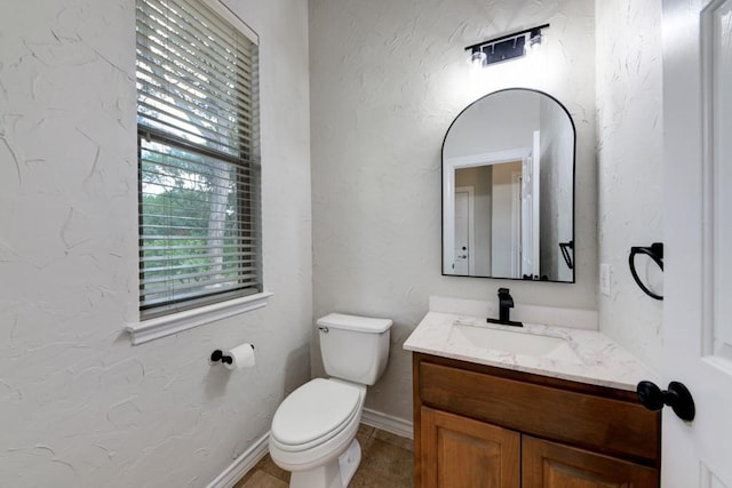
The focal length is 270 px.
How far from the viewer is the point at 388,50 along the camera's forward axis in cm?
163

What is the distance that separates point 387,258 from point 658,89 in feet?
4.12

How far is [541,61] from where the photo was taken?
130 cm

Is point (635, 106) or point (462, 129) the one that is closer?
point (635, 106)

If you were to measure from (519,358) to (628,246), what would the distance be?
0.55 meters

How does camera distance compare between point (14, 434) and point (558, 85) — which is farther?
point (558, 85)

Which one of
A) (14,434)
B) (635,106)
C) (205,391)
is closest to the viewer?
(14,434)

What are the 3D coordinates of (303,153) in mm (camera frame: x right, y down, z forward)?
(-417, -604, 1829)

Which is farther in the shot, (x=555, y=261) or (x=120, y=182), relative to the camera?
(x=555, y=261)

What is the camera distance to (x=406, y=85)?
1.58 m

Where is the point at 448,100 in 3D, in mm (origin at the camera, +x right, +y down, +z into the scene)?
(451, -783, 1487)

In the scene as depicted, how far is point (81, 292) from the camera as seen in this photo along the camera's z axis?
856mm

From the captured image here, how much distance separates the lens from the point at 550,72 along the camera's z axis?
1.29 metres

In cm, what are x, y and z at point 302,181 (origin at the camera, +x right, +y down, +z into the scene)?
(-42, -42, 182)

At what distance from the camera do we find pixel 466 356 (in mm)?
981

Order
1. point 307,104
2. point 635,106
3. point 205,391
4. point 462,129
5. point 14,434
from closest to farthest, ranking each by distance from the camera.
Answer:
point 14,434
point 635,106
point 205,391
point 462,129
point 307,104

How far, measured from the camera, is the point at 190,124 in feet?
3.94

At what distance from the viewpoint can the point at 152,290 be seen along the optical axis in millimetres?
1078

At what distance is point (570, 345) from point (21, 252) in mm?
1835

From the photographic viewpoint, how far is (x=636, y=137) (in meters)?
0.92

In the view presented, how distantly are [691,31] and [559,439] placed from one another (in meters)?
1.08

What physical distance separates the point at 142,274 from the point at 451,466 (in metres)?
1.37

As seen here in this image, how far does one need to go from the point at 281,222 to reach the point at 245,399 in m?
0.97
